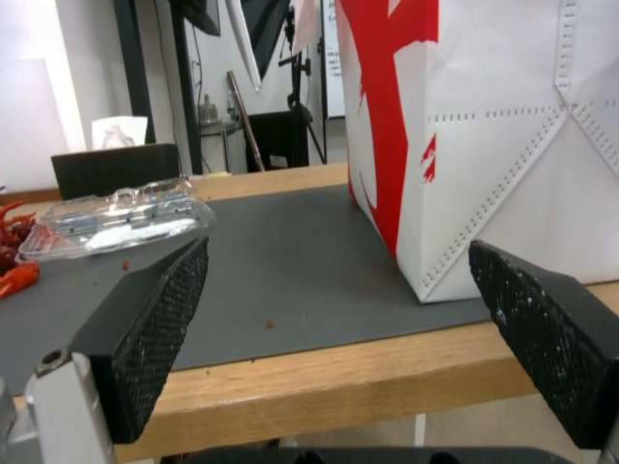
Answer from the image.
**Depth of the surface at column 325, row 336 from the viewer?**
Somewhere near 18.7 centimetres.

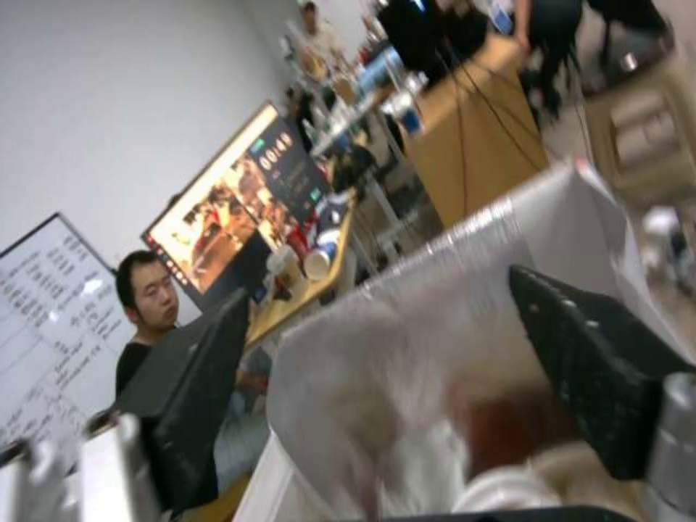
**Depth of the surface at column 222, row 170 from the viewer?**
Somewhere near 125.5 centimetres.

